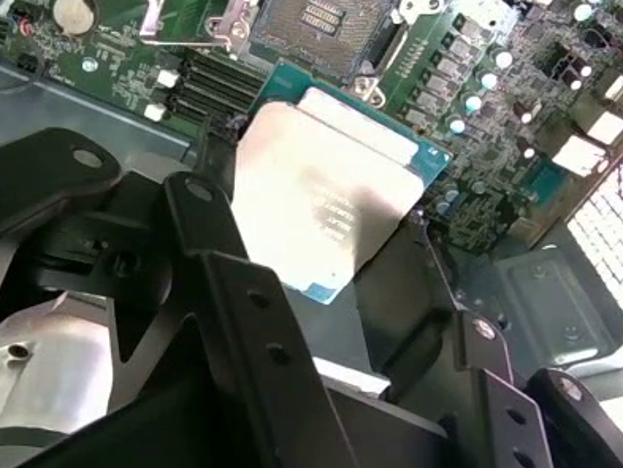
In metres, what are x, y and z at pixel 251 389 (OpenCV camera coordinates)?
(-0.007, 0.018, 0.072)

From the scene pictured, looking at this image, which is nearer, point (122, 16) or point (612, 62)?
point (122, 16)

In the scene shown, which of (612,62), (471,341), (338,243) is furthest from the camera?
(612,62)

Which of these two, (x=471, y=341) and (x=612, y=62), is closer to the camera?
(x=471, y=341)

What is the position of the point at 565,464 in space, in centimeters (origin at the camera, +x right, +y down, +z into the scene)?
(4.2, 3.8, 10.8)

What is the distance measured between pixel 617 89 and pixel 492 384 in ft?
0.914

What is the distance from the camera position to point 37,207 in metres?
0.087

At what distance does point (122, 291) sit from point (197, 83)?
0.787ft

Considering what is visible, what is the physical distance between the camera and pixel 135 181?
0.379 ft

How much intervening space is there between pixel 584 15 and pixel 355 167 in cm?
22.9

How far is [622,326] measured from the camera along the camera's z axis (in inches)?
11.25

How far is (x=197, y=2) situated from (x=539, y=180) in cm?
21.4

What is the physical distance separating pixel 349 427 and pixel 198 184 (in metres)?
0.053

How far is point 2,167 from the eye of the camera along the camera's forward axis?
0.297 feet

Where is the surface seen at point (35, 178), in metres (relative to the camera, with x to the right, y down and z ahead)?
(-0.042, -0.008, 0.092)

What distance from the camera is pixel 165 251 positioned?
10.4 cm

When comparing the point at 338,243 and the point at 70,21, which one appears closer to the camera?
the point at 338,243

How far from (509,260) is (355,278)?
0.207m

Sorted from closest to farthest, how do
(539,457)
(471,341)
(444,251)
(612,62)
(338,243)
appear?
(539,457)
(471,341)
(338,243)
(612,62)
(444,251)

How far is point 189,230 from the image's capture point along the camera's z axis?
0.329 ft

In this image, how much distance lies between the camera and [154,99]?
31.6 centimetres

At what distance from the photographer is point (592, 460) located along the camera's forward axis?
104mm

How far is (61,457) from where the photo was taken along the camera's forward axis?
0.062 metres
